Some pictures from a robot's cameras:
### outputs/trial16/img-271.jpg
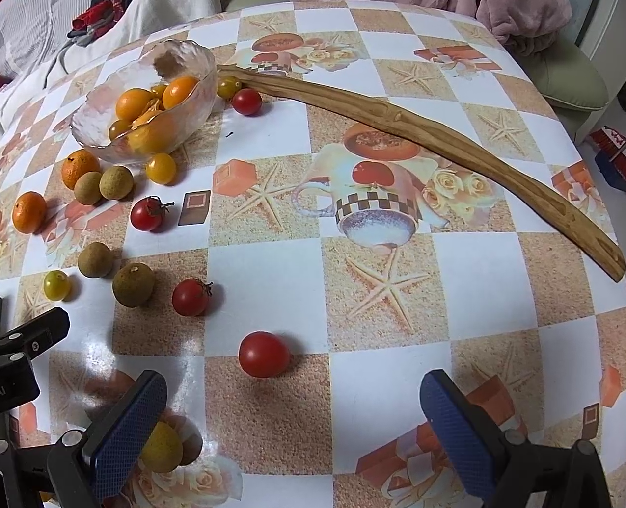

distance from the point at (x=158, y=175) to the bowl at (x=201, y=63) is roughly 110 mm
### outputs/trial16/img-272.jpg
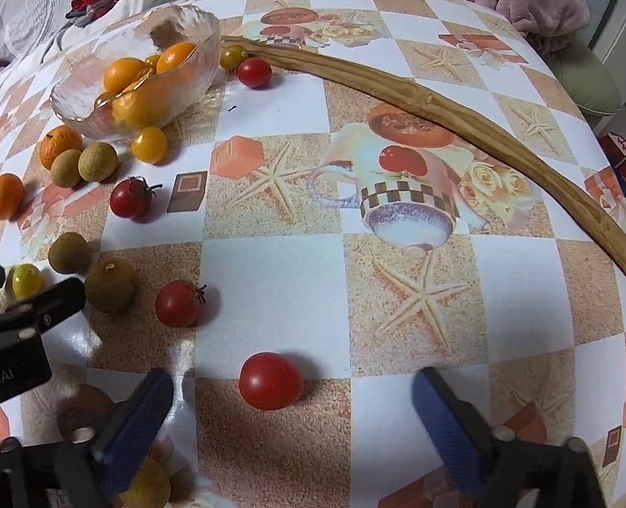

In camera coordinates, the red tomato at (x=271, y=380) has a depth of 98 mm.
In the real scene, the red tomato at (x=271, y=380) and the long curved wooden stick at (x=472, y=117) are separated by 185 mm, point to point.
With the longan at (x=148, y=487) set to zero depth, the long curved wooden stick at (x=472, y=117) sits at 76 mm.
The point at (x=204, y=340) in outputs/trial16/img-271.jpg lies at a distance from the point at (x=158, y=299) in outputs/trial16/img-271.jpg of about 40 mm.
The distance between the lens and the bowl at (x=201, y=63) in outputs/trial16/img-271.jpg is 204 mm.
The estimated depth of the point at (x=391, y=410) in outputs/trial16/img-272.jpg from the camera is 109 mm.
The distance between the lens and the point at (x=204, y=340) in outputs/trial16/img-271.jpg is 150 mm.
